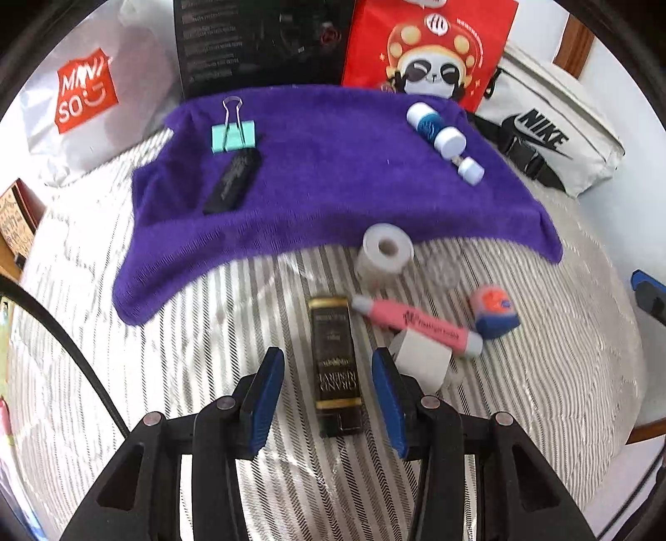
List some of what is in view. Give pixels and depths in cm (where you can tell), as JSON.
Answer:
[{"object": "green clip", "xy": [232, 134], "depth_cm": 19.5}, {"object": "white block", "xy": [421, 360], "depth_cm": 11.6}, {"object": "pink pen", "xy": [416, 325]}, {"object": "black stick", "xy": [233, 180], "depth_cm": 17.0}, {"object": "purple cloth", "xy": [333, 199]}, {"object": "white roll", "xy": [384, 251], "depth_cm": 14.5}]

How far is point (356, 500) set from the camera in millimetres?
101

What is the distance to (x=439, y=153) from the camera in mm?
237

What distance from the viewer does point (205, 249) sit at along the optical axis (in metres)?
0.13

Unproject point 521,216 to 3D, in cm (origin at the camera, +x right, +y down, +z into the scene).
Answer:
(16.6, -6.3, 16.8)

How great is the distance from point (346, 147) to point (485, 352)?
21.3 centimetres

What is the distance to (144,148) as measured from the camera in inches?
8.42

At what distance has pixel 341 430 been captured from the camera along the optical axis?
113 mm

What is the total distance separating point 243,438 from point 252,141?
0.23 meters

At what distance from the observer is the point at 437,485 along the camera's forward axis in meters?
0.04

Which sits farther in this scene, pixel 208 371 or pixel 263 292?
pixel 263 292

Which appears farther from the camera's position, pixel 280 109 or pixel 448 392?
pixel 280 109

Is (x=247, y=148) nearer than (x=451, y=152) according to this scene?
Yes

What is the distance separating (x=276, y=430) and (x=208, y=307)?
3.22 inches

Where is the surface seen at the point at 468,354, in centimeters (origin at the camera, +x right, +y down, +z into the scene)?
(8.6, 4.1, 13.8)

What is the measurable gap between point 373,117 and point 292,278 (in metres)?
0.23

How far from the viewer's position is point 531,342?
0.15 meters

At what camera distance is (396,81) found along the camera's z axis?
9.71 inches
